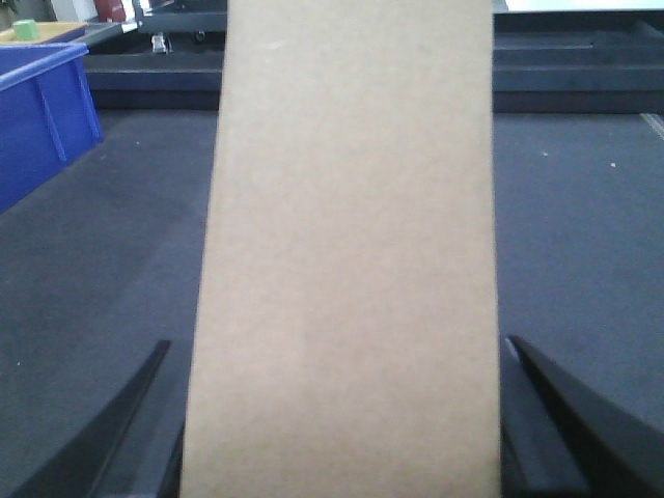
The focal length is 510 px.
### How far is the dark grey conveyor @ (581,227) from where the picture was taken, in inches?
Around 25.3 inches

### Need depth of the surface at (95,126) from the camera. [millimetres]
Around 946 millimetres

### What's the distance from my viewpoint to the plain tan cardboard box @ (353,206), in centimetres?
Around 8.6 centimetres

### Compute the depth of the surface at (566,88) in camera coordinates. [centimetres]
Around 92.1 centimetres

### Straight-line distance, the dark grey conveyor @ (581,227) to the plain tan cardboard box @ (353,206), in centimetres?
Around 63.8 centimetres

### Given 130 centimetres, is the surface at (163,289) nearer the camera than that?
Yes

